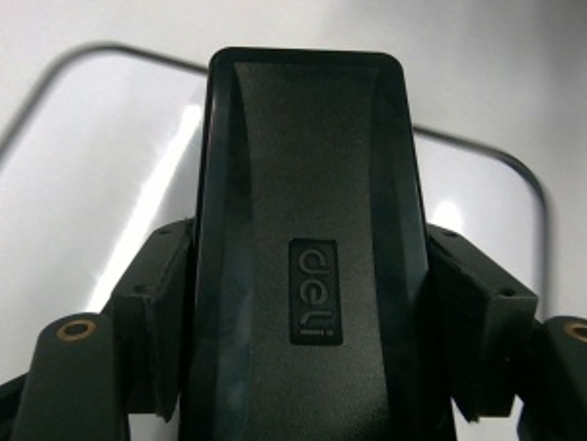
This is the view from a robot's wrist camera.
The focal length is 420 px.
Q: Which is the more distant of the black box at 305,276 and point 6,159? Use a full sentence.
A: Comparing the black box at 305,276 with point 6,159, the object at greater depth is point 6,159.
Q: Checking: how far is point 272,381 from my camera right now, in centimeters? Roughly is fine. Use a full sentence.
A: Seen from the camera, point 272,381 lies at a depth of 7 cm.
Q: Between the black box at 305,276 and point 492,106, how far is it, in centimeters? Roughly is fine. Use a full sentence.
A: From point 492,106 to the black box at 305,276 it is 11 cm.
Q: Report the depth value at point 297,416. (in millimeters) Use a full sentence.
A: Along the camera's viewing axis, point 297,416 is 67 mm out.
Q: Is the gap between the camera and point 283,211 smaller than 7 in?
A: yes
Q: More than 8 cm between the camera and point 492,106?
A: yes
